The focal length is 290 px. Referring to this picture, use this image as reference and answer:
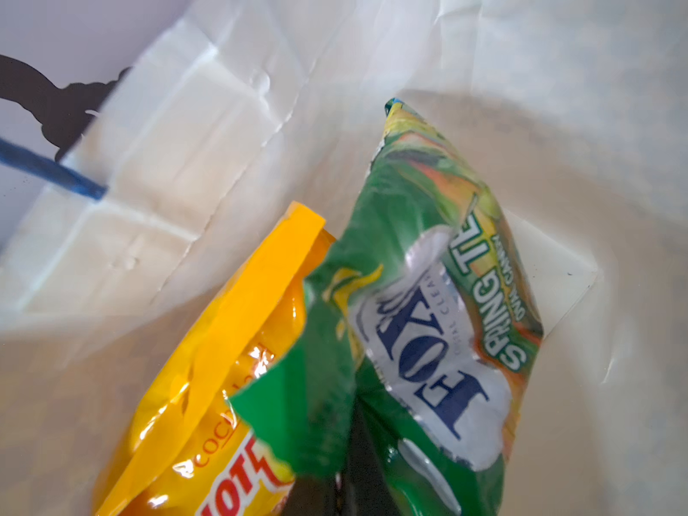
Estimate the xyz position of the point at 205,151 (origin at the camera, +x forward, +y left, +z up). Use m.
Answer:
(0.094, 0.046, 0.033)

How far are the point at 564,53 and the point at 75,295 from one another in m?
0.170

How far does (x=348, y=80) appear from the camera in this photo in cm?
11.6

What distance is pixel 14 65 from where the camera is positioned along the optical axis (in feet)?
1.153

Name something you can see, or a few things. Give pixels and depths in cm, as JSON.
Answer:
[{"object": "yellow-orange packet", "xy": [214, 379], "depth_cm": 9.2}]

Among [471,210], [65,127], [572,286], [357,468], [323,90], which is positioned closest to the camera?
[357,468]

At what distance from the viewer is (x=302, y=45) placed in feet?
0.313

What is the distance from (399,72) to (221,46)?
0.242 ft

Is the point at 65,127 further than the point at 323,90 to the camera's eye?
Yes

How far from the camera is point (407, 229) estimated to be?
0.256 feet

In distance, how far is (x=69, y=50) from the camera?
0.378 meters

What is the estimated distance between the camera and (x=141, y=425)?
0.338 ft

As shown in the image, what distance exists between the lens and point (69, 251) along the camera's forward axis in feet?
0.268

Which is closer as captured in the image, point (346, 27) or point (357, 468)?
point (357, 468)

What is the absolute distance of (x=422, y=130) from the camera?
0.104 meters

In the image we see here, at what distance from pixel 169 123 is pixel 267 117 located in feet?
0.112

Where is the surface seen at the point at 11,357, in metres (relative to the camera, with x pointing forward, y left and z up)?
(0.084, 0.098, -0.027)

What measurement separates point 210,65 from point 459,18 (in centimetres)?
8.5
